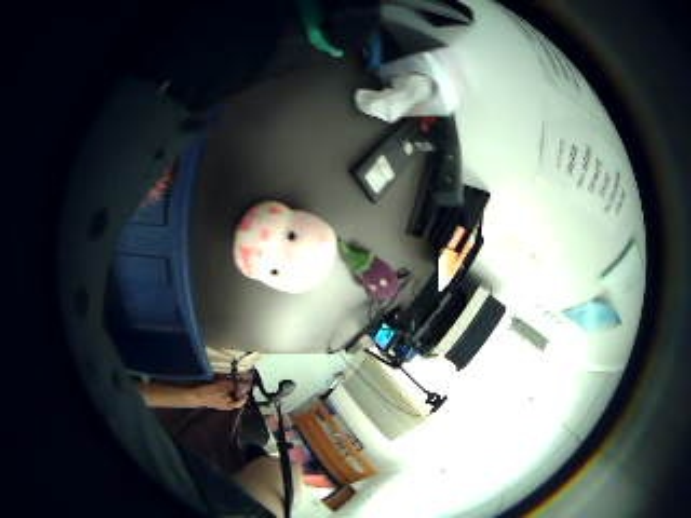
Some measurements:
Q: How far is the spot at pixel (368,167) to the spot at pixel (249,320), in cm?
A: 34.7
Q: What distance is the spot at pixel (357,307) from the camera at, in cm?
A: 47.7
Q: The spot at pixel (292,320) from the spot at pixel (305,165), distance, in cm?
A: 30.9
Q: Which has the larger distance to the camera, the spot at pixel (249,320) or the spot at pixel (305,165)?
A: spot at pixel (249,320)
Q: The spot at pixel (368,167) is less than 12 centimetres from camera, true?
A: No
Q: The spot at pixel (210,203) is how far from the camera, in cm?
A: 15.0
